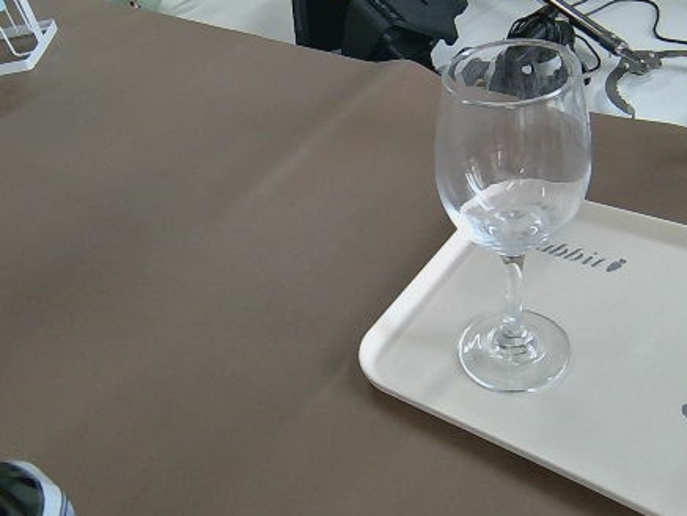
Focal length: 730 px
Can you tell if pixel 418,120 is more than 140 centimeters away from the camera?
1. Yes 2. No
2
Range to pixel 18,383?
1. 113.9 centimeters 2. 246.6 centimeters 3. 52.6 centimeters
3
How much is the distance from pixel 18,383 to pixel 409,232?
1. 3.6 centimeters 2. 31.6 centimeters 3. 15.3 centimeters 4. 7.4 centimeters
2
Does pixel 632,268 or pixel 33,95 sit farther from the camera?
1. pixel 632,268 2. pixel 33,95
2
